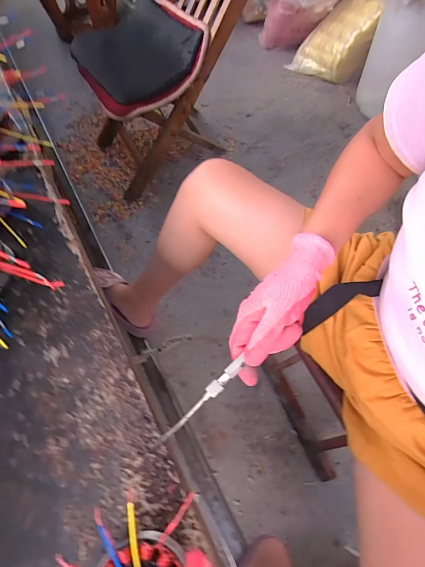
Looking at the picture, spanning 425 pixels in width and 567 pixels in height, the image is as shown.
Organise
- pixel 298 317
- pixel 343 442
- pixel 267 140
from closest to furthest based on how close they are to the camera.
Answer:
pixel 298 317 → pixel 343 442 → pixel 267 140

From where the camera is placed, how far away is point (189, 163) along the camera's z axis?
1.208 m

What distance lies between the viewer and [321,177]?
1.186 m

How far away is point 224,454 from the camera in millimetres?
836

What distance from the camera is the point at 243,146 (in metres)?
1.251

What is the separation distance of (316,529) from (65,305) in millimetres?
781

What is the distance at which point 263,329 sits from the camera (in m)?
0.313

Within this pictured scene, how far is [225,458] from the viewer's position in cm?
83.1

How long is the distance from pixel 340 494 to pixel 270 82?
1.467 metres

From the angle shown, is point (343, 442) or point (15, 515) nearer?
point (15, 515)

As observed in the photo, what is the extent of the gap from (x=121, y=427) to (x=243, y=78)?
4.735 feet

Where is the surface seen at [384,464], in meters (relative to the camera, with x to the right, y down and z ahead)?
(0.211, 0.222, 0.394)

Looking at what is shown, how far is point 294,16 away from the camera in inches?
49.24

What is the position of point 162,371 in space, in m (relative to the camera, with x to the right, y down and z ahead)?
(-0.145, 0.253, 0.939)

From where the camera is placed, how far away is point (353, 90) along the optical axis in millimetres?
1302

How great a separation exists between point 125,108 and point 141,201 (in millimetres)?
353

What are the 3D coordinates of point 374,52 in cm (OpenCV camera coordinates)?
(52.1, -74.3, 105.0)

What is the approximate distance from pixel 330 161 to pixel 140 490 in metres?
1.203

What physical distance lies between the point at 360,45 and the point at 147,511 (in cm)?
154.0

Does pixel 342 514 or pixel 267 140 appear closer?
pixel 342 514

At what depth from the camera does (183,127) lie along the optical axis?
106.1cm

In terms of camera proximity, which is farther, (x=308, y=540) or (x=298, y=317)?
(x=308, y=540)

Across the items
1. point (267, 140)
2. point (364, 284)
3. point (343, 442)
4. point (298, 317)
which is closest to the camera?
point (298, 317)
